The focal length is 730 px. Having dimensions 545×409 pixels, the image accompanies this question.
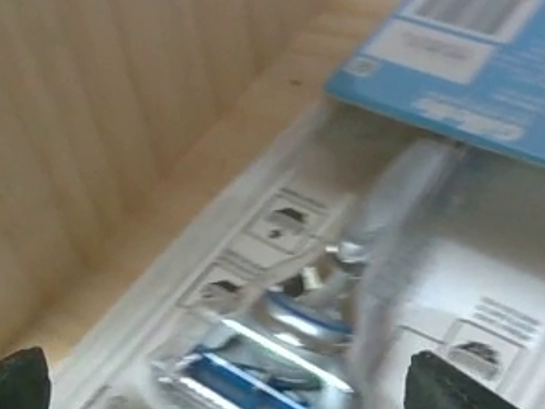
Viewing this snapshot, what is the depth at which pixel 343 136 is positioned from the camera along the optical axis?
213 millimetres

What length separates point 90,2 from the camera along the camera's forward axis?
0.171 meters

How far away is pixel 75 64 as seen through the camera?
0.571ft

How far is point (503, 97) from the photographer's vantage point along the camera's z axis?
0.189 m

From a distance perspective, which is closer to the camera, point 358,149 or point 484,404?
point 484,404

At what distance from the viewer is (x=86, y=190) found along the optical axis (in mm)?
191

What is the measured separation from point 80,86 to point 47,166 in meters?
0.021

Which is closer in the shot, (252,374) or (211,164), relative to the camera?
(252,374)

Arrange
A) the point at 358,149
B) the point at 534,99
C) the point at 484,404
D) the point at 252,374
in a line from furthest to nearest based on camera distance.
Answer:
the point at 358,149 > the point at 534,99 > the point at 252,374 > the point at 484,404

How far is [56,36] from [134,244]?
6.0 centimetres

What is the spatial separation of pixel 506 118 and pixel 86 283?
115 mm

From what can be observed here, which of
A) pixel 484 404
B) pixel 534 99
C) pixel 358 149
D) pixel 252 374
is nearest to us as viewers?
pixel 484 404

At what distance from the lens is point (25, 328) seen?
0.184m

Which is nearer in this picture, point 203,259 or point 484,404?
point 484,404

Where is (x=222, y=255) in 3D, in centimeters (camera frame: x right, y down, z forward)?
(-1.3, 1.3, 18.9)

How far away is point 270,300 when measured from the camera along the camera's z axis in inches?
6.70

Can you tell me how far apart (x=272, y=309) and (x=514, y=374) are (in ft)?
0.180

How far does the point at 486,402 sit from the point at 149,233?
0.378 feet

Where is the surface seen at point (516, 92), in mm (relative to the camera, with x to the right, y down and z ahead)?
(61, -28, 189)

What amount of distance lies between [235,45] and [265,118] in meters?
0.023

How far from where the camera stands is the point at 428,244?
0.184 metres

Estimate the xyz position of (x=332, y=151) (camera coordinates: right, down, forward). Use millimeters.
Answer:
(17, -15, 210)

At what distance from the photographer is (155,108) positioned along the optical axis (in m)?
0.203
